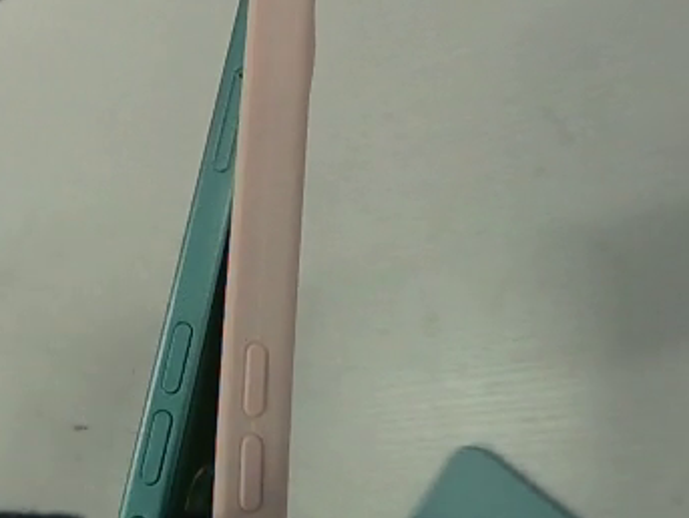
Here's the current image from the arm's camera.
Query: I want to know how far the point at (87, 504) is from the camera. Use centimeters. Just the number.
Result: 44.9
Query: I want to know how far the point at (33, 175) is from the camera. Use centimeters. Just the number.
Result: 53.0
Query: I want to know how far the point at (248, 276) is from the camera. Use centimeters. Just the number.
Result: 11.1
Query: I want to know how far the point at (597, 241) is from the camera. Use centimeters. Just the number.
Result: 34.7
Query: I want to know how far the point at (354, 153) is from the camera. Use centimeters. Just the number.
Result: 41.0
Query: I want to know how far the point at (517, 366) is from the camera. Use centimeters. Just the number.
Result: 35.3
